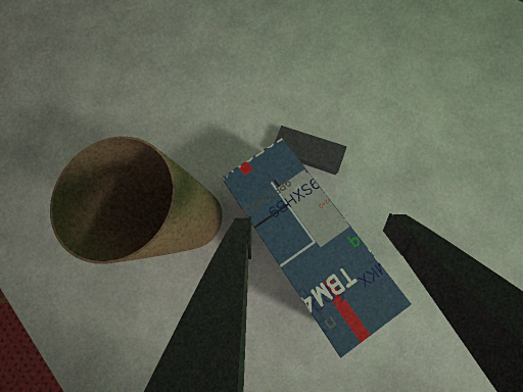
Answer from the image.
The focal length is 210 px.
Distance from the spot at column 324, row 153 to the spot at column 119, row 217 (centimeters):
22.3
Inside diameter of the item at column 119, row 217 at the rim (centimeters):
7.8
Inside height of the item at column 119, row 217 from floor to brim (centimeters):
12.5
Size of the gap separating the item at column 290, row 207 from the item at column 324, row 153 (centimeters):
0.7
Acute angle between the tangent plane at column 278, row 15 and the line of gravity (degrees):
90
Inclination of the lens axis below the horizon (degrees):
77
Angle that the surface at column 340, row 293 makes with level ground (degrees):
0
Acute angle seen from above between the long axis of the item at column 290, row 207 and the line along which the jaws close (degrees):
57
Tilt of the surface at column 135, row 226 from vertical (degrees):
2
